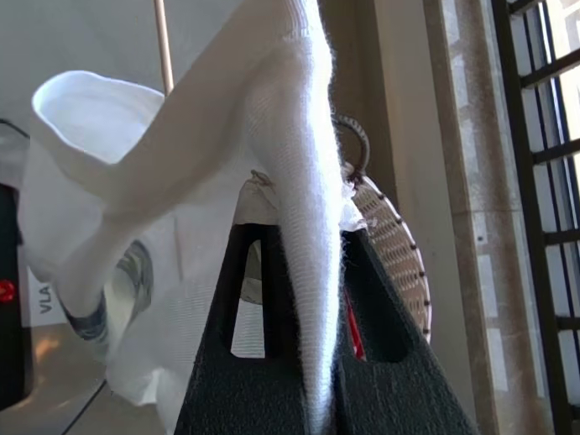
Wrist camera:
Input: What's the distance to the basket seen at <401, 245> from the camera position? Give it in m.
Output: 0.779 m
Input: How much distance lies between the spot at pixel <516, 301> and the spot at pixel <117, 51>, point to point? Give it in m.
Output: 0.820 m
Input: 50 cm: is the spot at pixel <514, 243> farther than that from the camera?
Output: Yes
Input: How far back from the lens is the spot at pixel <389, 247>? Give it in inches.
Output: 31.2 in
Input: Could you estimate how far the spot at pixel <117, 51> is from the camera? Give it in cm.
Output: 99.0 cm
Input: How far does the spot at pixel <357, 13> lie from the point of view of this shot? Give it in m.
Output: 1.215 m
